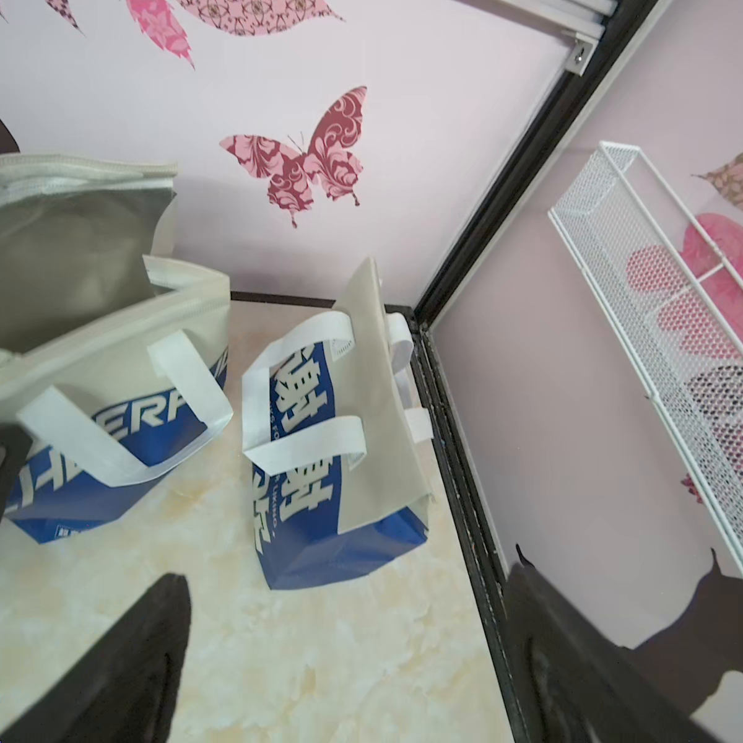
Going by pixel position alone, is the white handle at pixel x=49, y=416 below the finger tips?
no
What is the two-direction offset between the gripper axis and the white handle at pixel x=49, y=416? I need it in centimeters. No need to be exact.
left by 19 centimetres, then down by 6 centimetres
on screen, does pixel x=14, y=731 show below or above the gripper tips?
below
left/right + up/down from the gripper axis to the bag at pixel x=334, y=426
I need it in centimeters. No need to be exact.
left by 1 centimetre, then down by 9 centimetres
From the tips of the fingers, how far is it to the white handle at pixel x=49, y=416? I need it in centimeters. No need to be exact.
about 26 centimetres
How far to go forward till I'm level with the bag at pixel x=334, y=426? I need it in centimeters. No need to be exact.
about 19 centimetres
